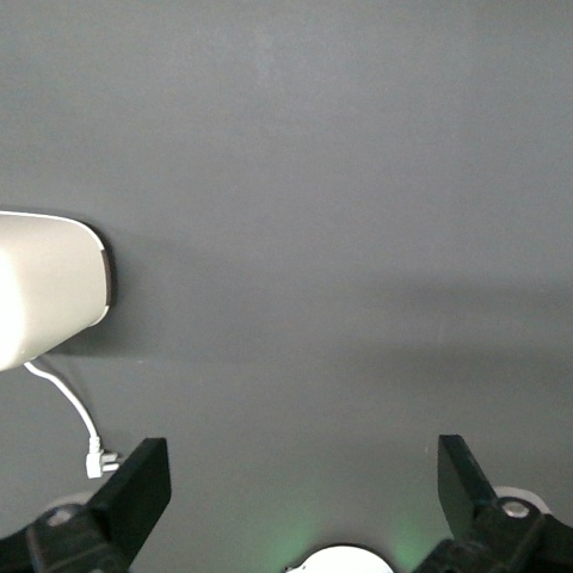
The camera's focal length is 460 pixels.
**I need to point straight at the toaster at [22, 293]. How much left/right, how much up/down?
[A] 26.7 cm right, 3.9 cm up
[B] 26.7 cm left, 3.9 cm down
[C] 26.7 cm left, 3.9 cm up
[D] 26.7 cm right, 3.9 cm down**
[C] 26.7 cm left, 3.9 cm up

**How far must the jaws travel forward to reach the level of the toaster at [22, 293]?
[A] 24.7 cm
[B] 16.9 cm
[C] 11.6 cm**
[A] 24.7 cm

